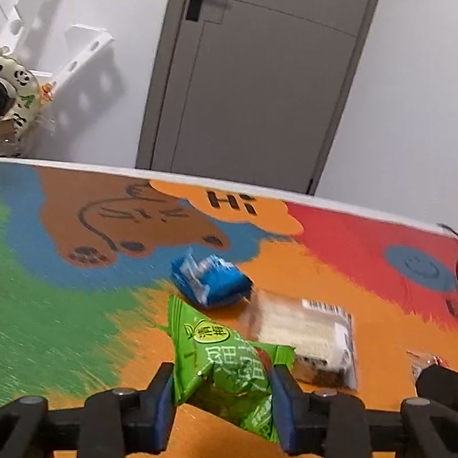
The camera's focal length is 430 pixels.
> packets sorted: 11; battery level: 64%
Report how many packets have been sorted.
11 packets
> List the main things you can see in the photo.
Green, blue and clear packets, painted table, grey door, gripper
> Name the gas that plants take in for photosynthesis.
Carbon dioxide
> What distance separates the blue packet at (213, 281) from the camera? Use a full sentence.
The depth at the blue packet at (213, 281) is 0.269 m.
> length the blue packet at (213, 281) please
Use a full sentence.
The real-world length of the blue packet at (213, 281) comes to approximately 0.054 m.
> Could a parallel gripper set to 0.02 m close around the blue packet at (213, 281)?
No.
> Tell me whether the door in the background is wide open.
No, it's closed.
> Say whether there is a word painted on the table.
Yes, the word "Hi" is painted on it in dark letters.
